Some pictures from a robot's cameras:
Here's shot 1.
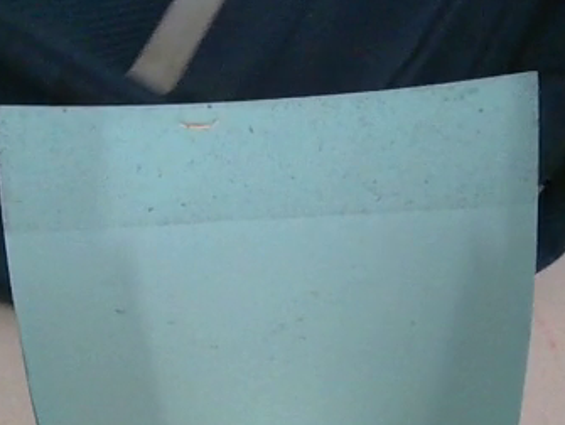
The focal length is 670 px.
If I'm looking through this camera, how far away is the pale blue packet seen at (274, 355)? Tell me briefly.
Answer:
90 mm, roughly.
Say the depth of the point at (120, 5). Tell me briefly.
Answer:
The point at (120, 5) sits about 146 mm away.
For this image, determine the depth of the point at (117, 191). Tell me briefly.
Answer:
89 mm or so.
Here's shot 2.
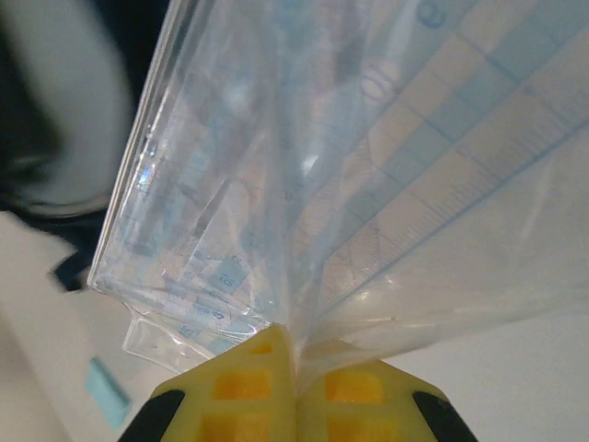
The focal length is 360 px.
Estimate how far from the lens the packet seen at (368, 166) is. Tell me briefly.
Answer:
Maybe 171 mm.
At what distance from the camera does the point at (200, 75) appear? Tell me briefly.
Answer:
Close to 198 mm.
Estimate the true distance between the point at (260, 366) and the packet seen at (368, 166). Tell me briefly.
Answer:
The distance is about 121 mm.
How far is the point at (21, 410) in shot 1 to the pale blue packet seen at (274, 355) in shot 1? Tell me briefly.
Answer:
Approximately 143 mm.
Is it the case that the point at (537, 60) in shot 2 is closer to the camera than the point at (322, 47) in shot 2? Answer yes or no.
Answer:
yes
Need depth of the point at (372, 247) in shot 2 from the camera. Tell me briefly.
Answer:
About 181 mm.
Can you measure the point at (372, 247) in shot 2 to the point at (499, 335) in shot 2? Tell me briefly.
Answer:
About 73 mm apart.
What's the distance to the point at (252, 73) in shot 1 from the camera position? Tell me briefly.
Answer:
157 mm, roughly.
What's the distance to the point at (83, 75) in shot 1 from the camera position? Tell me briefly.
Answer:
About 141 mm from the camera.
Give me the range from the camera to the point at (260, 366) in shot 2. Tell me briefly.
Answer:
Estimated at 72 mm.
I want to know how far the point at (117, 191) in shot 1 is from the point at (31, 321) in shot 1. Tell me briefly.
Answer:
Around 20 mm.
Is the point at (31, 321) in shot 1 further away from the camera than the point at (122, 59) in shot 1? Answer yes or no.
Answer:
no
